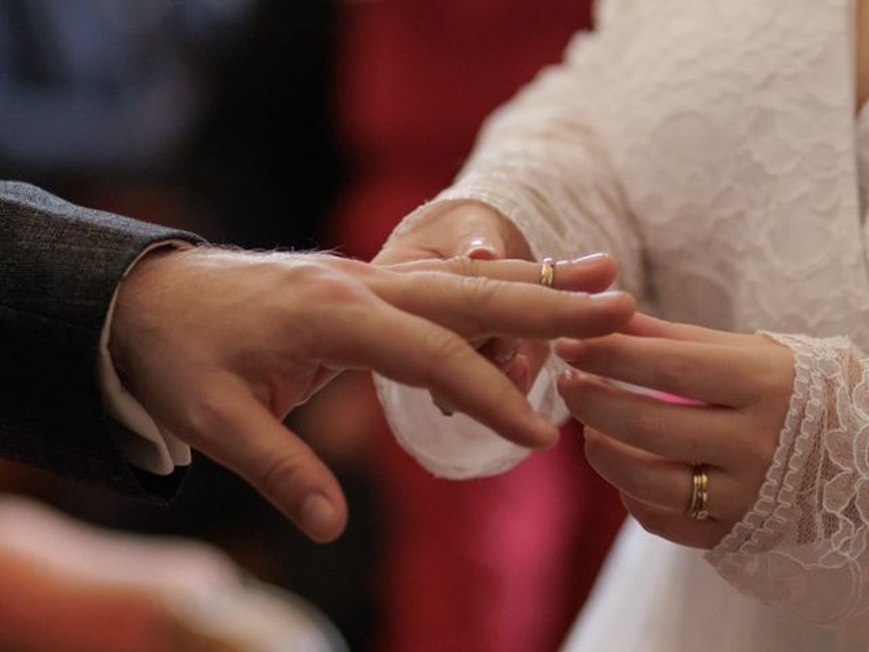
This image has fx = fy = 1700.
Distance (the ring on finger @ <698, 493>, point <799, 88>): 0.189 metres
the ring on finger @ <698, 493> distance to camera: 0.590 metres
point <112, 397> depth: 0.592 metres
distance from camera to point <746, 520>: 0.592 metres
